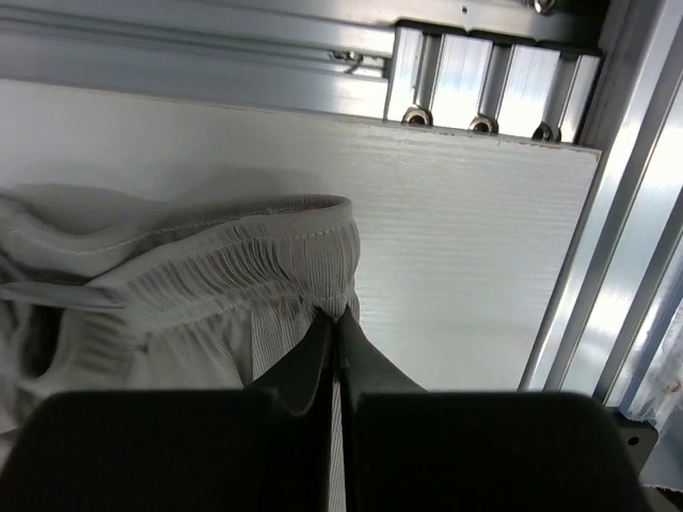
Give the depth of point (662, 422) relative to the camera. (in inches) 9.1 in.
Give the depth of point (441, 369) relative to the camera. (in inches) 8.1 in.
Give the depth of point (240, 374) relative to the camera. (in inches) 6.4 in.
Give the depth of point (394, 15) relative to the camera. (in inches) 6.5 in.
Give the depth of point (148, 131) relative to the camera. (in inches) 6.0 in.
